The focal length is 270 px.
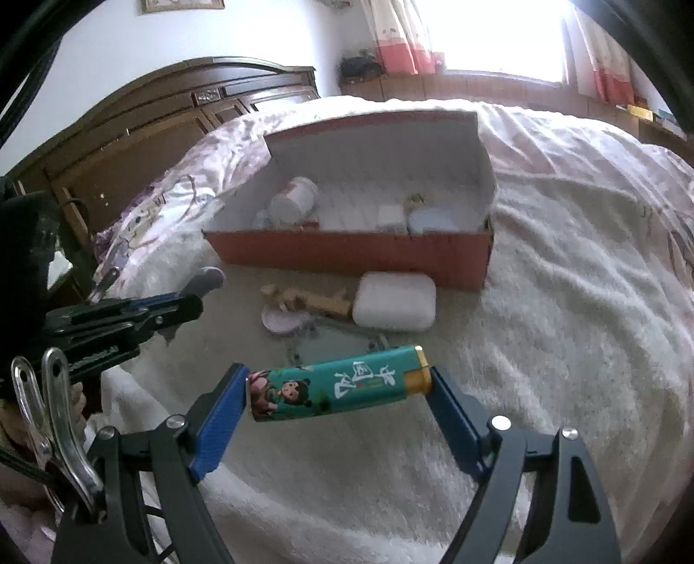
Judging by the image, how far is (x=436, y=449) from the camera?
12.1 cm

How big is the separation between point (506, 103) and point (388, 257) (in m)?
2.390

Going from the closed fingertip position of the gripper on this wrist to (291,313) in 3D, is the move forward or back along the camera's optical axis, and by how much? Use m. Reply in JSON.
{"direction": "forward", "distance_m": 0.078}

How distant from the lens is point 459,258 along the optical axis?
0.526ft

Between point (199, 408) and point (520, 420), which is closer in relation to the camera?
point (199, 408)

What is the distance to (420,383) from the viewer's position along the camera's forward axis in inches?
4.07

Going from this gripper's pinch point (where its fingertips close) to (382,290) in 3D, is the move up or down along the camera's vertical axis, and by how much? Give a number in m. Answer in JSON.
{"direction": "up", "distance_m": 0.040}

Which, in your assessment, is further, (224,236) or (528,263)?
(224,236)

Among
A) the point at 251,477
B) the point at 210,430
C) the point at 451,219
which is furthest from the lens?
the point at 451,219

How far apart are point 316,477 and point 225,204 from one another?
29.1 centimetres

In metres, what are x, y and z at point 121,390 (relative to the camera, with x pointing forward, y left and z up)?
(0.174, 0.197, -0.086)

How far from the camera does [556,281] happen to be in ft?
0.506

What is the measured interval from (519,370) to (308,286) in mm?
176

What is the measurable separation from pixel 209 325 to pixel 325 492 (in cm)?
18.2

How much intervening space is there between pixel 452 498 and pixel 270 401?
0.356 ft

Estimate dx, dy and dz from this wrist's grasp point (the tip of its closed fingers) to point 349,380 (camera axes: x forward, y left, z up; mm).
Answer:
(-23, -5, 2)

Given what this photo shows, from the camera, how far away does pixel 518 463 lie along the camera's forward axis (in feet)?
0.161

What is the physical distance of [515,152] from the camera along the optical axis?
0.283 m

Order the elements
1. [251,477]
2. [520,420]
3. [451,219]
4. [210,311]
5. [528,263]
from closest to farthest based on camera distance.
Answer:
1. [520,420]
2. [251,477]
3. [528,263]
4. [451,219]
5. [210,311]

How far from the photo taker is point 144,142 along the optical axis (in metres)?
0.727

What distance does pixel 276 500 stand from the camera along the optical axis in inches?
4.83

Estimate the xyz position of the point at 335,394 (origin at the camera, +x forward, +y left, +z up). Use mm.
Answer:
(103, 0, -40)

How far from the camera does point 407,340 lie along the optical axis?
17.0cm

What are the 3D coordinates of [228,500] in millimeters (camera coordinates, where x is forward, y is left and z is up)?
(120, 67, -127)

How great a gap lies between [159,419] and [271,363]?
108mm

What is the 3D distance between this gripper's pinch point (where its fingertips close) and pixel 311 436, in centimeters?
5.4

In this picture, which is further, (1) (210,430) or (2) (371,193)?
(2) (371,193)
